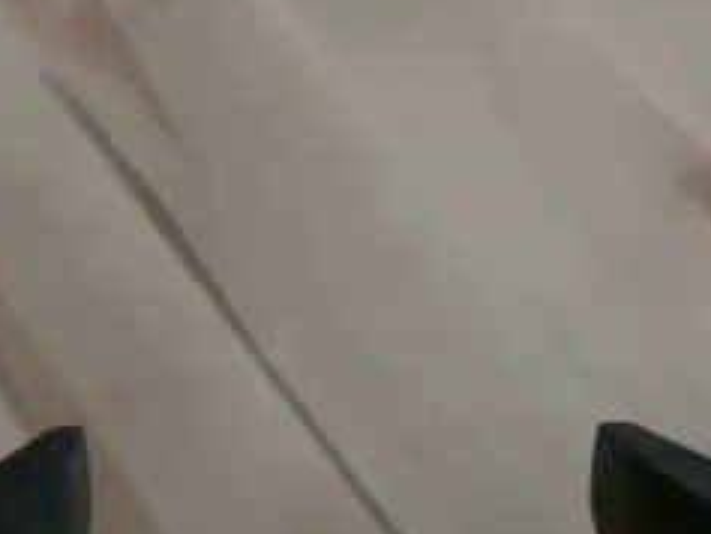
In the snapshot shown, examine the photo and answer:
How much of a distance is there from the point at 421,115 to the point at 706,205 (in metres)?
0.06

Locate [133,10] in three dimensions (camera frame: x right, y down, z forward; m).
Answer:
(-0.048, -0.055, 0.211)

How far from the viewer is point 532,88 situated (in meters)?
0.19

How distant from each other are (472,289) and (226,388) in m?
0.05

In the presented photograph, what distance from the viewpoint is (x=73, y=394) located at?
0.18 m

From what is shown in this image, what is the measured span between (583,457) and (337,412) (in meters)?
0.04

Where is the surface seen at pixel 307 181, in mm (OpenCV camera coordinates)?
(-10, -16, 191)

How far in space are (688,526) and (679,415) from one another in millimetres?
81

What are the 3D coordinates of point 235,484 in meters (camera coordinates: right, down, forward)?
(-0.022, 0.039, 0.172)

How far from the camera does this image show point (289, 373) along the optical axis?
178 millimetres

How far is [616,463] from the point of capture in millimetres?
104

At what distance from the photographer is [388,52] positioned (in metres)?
0.20

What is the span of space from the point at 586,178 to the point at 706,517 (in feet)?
0.34

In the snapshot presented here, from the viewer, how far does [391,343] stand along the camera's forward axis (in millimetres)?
177

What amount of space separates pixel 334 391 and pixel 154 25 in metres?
0.09

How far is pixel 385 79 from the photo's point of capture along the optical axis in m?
0.20

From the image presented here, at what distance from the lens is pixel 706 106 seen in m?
0.19

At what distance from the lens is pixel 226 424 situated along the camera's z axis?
176 mm
